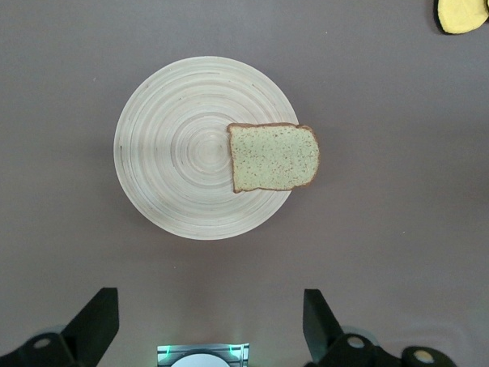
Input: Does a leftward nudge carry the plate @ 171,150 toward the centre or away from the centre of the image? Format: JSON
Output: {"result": "away from the centre"}
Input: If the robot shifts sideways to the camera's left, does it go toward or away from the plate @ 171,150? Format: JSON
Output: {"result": "toward"}
